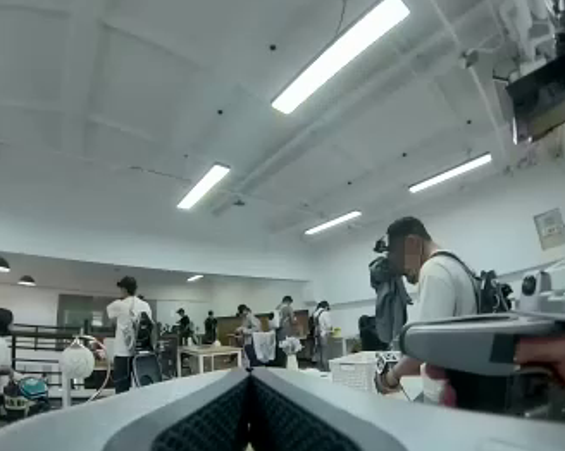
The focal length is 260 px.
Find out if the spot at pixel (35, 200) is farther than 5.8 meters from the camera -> no
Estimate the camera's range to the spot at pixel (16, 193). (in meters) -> 2.949
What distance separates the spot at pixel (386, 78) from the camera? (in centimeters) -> 270.0
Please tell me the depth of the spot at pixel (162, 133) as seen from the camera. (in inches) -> 130.9
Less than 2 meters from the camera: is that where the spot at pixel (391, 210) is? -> no
